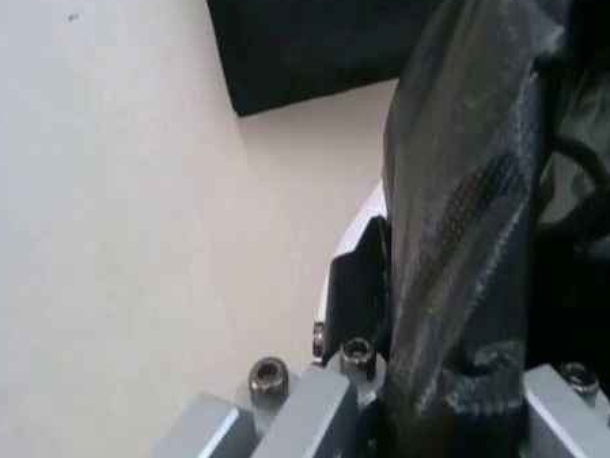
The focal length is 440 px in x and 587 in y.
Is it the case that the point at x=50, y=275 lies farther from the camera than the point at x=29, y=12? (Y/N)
Y

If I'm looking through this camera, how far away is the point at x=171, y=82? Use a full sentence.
Looking through the camera, the point at x=171, y=82 is about 40.9 cm away.

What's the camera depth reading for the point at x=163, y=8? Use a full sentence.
The estimated depth of the point at x=163, y=8 from the camera is 39.0 cm.

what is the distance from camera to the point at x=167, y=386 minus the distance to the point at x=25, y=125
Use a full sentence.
The distance from the camera to the point at x=167, y=386 minus the distance to the point at x=25, y=125 comes out to 10.9 cm.

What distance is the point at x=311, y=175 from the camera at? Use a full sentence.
The point at x=311, y=175 is at a depth of 46.5 cm.

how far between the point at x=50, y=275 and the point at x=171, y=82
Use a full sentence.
The point at x=50, y=275 and the point at x=171, y=82 sit about 18.2 cm from each other.

